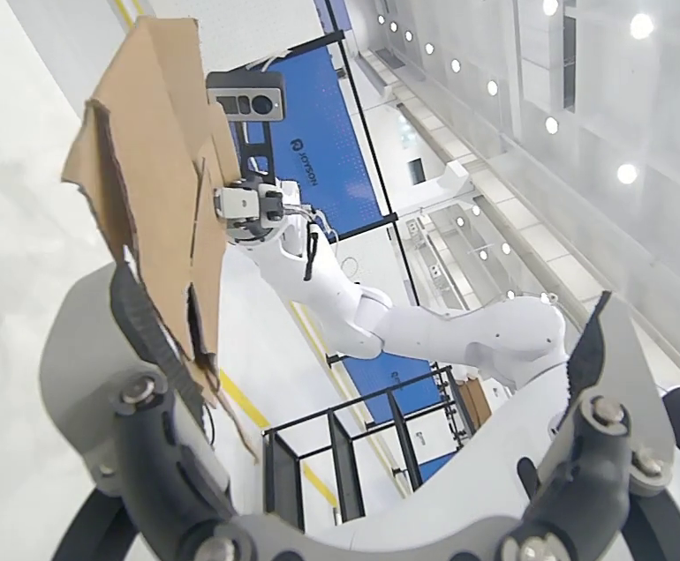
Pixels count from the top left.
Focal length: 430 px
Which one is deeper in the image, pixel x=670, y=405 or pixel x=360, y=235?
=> pixel x=360, y=235
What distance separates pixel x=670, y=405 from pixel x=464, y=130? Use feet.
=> 21.1 ft
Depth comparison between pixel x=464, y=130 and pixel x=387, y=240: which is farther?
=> pixel x=464, y=130
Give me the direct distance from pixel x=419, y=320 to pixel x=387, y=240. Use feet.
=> 10.1 ft
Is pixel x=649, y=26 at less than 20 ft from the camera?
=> yes
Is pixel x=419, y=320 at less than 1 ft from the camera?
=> no
